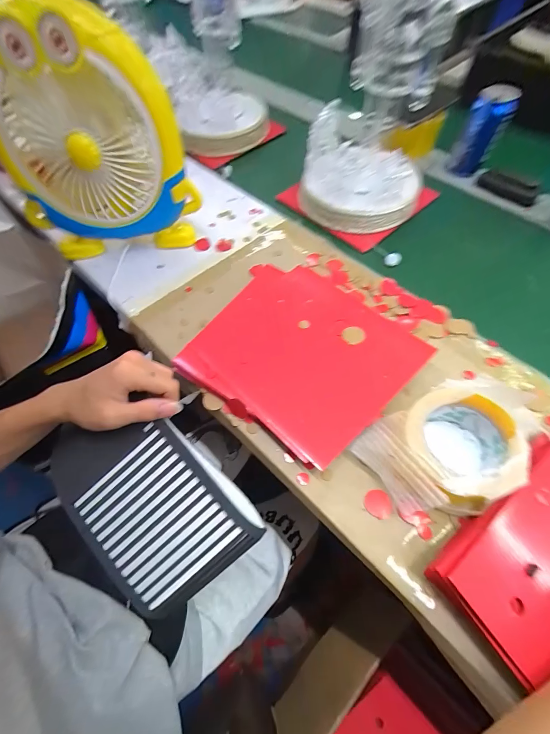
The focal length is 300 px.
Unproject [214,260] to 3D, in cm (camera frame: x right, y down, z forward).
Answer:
(-11.2, -18.0, 55.0)

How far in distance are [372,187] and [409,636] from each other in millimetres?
791

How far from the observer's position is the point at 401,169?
0.54 metres

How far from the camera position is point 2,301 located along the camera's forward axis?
0.60 meters

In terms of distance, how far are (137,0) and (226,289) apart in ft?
3.28

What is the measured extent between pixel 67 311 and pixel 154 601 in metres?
0.45

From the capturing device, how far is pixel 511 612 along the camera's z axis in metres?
0.25

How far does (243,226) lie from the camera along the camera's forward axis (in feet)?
1.98

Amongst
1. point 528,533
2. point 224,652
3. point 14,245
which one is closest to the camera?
point 528,533

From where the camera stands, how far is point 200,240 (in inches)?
21.79

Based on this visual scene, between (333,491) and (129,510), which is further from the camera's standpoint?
(333,491)

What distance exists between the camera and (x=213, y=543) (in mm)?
250

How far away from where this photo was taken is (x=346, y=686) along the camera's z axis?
0.46 meters

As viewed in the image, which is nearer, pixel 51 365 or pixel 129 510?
pixel 129 510

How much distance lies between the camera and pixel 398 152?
53.1cm

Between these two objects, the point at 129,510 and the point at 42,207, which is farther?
the point at 42,207

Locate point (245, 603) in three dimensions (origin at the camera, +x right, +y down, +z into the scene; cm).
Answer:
(-4.6, 35.3, 41.0)

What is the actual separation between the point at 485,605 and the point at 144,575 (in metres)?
0.29

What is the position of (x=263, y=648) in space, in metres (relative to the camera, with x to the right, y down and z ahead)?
(-0.039, 0.842, 0.814)

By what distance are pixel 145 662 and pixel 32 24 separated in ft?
2.33

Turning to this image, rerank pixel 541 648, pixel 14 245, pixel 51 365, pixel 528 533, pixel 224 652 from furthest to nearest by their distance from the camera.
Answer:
pixel 14 245, pixel 51 365, pixel 224 652, pixel 528 533, pixel 541 648

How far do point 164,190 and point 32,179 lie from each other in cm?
18.5

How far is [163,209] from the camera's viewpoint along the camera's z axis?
0.51m
